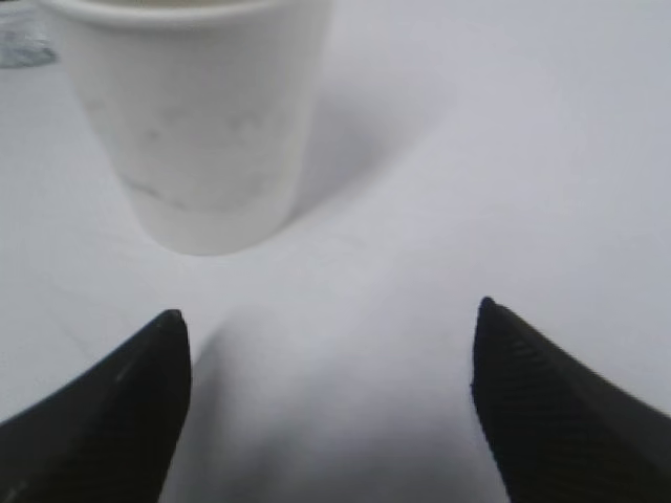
Operator: Estimate the real-world distance between point (552, 371) and point (381, 118).
Robot: around 15.2 centimeters
Operator: Would point (196, 362) be more than 6 centimeters from the camera in this shot? Reply YES or NO.
Robot: YES
Operator: For this photo, is point (552, 371) or point (381, 118) closer to the camera?
Robot: point (552, 371)
Operator: What depth does the camera see point (289, 325) at?
Robot: around 15.0 centimeters
